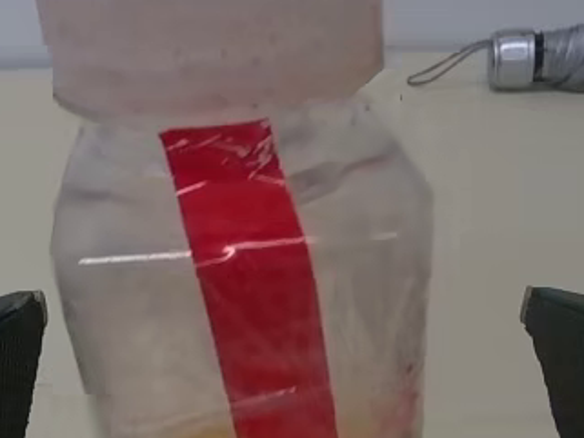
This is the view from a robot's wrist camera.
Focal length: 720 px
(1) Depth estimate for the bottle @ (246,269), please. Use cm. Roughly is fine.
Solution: ~8 centimetres
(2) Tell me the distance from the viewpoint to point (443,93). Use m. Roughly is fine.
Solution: ~0.48 metres
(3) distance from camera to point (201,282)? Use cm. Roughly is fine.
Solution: ~8 centimetres
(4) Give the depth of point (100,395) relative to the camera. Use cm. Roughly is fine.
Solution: ~9 centimetres
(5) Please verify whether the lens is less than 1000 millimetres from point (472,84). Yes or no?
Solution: yes
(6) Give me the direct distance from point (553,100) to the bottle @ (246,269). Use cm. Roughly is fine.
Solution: ~42 centimetres
